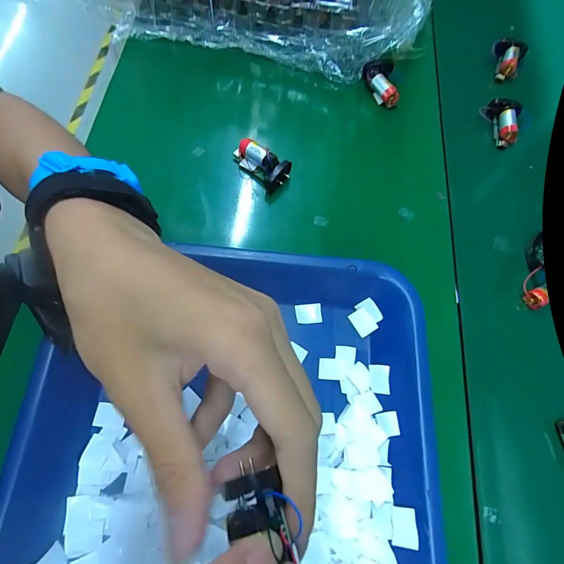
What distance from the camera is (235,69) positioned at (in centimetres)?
38.3

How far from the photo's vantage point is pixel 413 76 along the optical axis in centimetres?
39.6

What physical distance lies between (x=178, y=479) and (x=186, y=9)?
42.1 centimetres

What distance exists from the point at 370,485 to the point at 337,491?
2.3 centimetres

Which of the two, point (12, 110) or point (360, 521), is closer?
point (360, 521)

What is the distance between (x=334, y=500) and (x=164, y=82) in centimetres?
46.8

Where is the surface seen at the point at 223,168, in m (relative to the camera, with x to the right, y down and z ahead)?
(-0.089, -0.173, 0.523)

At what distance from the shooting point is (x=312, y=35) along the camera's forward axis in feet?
1.148

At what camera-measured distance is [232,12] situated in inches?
13.61

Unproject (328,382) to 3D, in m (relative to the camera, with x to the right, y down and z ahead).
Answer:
(0.034, 0.075, 0.255)

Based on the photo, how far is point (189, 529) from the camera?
11.4 centimetres

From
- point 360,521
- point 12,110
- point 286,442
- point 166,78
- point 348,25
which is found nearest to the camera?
point 286,442

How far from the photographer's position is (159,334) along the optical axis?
0.396 ft

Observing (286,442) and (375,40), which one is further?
(375,40)

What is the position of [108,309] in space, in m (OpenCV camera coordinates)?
(-0.064, 0.010, 0.127)

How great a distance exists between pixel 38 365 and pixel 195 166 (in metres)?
0.390

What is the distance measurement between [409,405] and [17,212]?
387mm

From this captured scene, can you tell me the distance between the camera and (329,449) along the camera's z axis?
0.234 meters

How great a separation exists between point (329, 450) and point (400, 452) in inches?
1.81

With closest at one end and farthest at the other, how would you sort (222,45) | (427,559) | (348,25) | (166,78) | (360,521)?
(427,559), (360,521), (348,25), (222,45), (166,78)

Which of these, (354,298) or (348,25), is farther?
(348,25)

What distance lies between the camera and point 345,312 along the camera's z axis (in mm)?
276

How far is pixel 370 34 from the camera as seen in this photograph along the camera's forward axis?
0.330 metres
